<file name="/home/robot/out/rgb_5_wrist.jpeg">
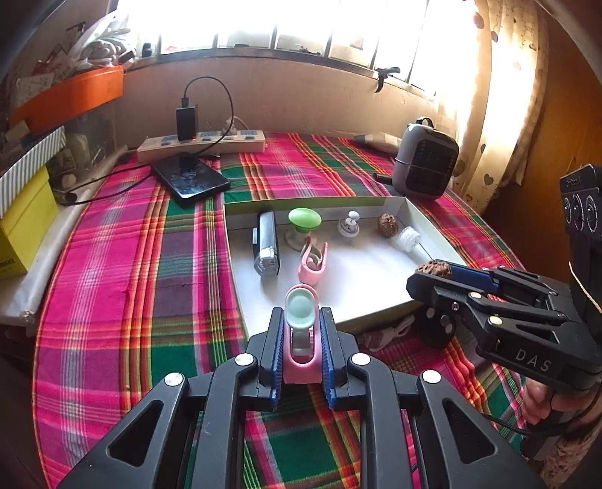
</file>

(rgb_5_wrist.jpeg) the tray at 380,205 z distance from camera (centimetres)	29
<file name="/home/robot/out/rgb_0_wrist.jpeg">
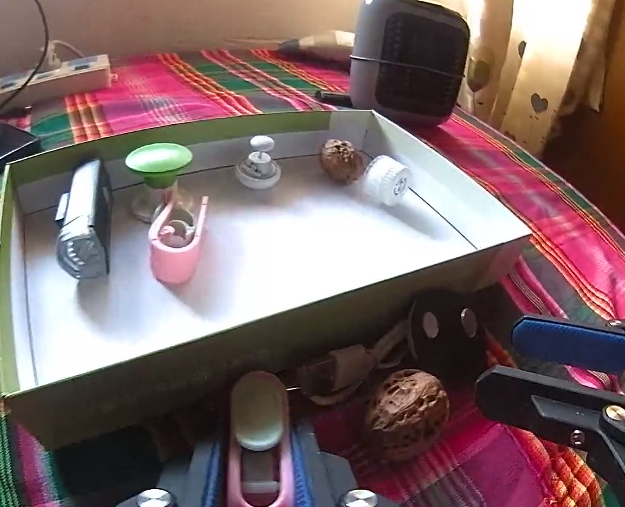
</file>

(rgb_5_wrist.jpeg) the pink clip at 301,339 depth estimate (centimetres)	11
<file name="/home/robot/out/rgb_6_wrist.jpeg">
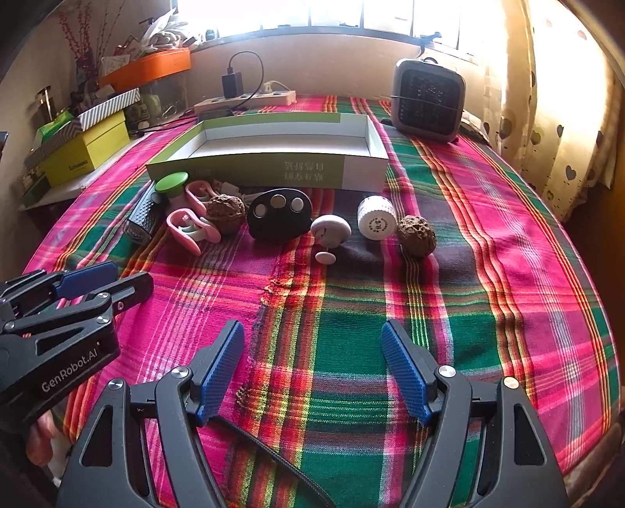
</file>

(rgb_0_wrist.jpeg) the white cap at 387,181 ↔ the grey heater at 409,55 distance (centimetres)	18
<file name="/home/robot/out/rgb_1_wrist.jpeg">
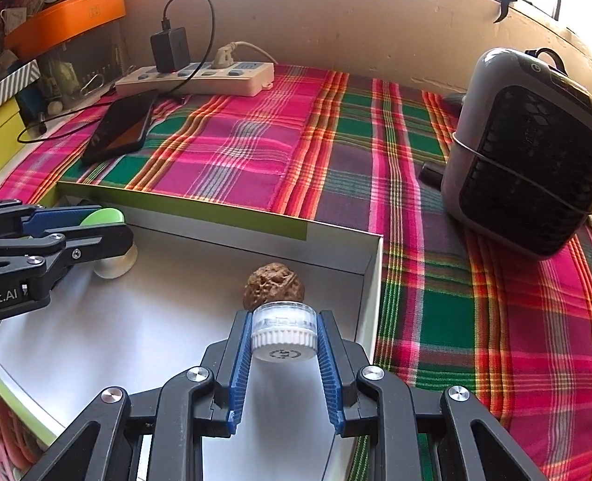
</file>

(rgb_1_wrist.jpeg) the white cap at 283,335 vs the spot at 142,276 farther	spot at 142,276
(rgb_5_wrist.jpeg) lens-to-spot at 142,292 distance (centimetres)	17
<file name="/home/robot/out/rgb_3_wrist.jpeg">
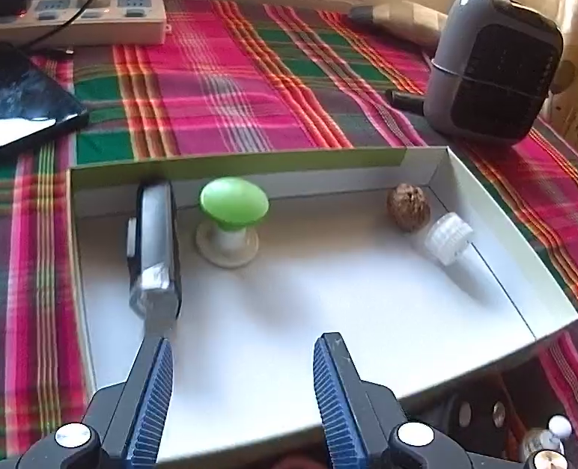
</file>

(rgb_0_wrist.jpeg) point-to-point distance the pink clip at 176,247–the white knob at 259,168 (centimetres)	8
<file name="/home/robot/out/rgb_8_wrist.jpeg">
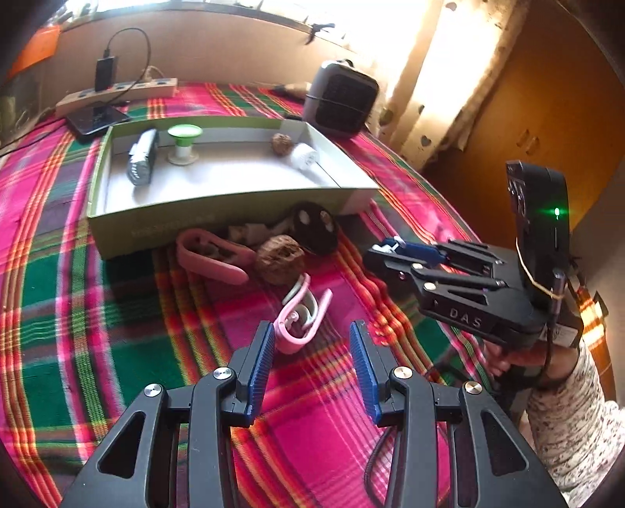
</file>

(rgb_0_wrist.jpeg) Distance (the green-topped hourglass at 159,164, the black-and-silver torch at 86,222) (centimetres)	5
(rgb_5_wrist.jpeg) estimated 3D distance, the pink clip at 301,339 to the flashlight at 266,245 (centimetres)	11
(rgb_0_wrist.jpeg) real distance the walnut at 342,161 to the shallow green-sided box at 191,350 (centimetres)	17
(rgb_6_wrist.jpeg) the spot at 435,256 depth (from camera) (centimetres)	16
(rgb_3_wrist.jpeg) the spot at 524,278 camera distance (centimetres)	25
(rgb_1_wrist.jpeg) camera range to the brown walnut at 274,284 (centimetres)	13
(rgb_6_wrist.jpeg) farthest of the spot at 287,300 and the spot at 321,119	spot at 321,119
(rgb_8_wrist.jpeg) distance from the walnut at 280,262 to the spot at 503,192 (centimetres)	111
